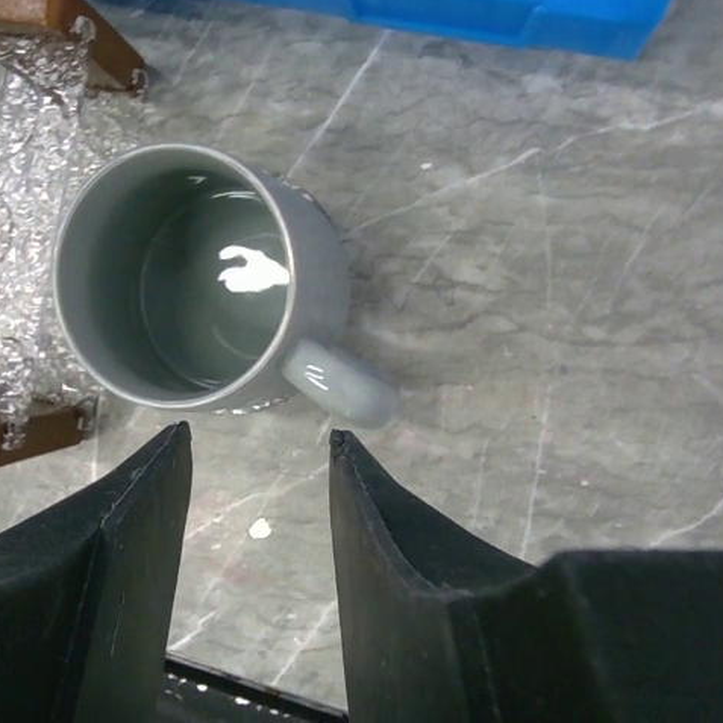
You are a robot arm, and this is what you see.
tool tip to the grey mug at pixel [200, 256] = 6.7 in
